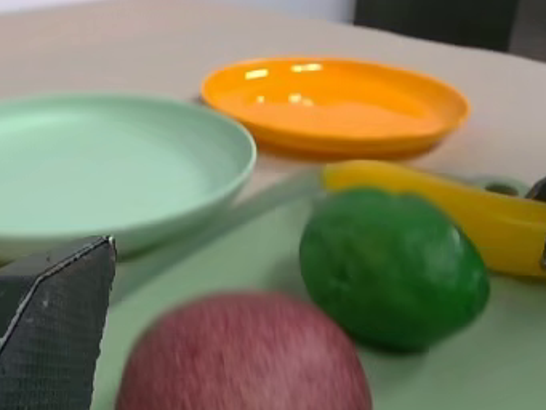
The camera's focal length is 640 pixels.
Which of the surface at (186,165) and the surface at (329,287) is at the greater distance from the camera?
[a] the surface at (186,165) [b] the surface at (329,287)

a

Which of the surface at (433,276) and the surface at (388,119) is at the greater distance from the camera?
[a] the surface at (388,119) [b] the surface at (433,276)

a

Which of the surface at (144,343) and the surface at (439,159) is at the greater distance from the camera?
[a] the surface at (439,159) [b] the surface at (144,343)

a

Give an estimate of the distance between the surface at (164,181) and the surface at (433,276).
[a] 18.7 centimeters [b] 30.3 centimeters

a

